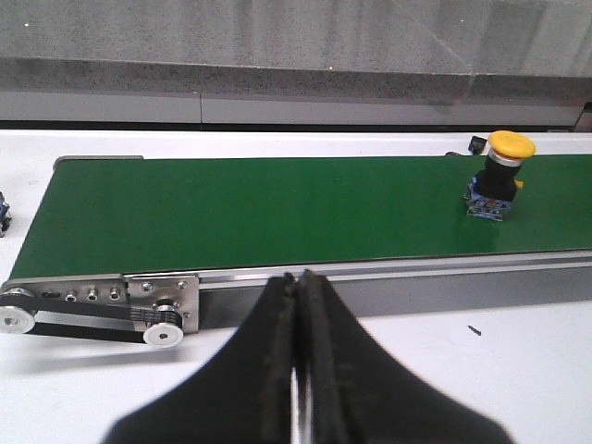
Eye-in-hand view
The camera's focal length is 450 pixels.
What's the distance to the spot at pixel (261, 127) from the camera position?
25.7 in
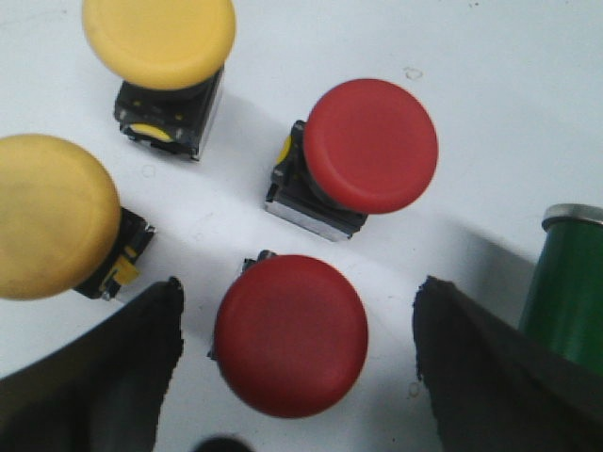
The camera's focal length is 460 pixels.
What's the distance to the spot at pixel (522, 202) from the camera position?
8.6 in
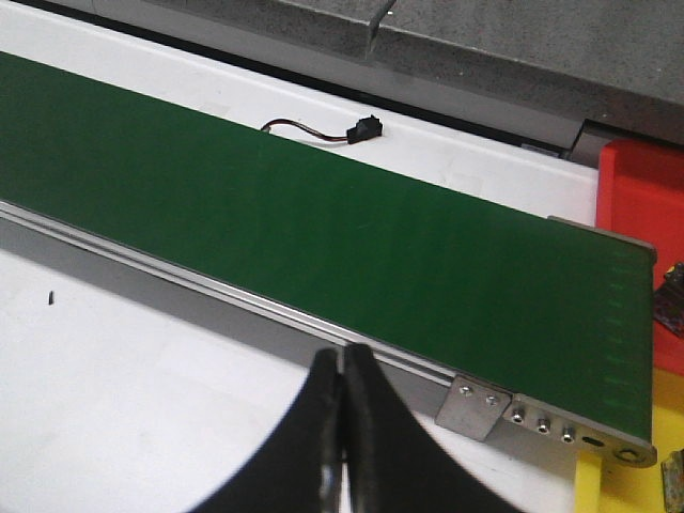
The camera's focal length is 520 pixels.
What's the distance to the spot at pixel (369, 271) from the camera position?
13.9 in
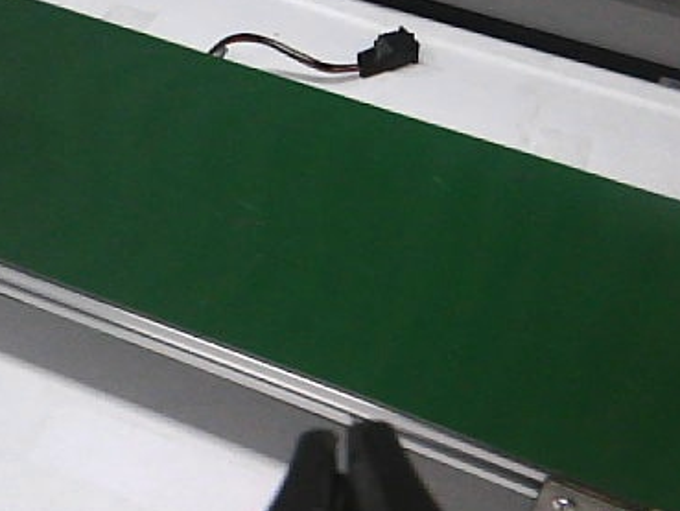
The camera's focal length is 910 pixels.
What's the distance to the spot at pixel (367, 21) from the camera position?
22.7 in
